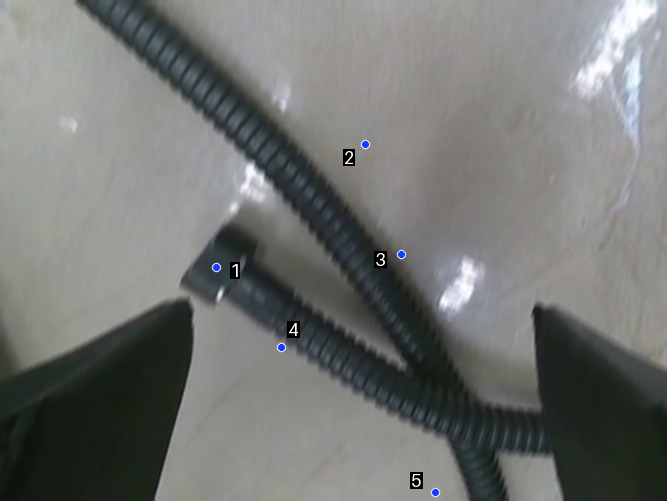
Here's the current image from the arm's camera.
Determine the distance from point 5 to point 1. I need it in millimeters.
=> 116 millimeters
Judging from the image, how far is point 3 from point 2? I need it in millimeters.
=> 37 millimeters
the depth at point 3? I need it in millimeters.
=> 193 millimeters
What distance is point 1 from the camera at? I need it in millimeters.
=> 192 millimeters
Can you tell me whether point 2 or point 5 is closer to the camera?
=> point 2
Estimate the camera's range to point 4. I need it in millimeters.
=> 213 millimeters
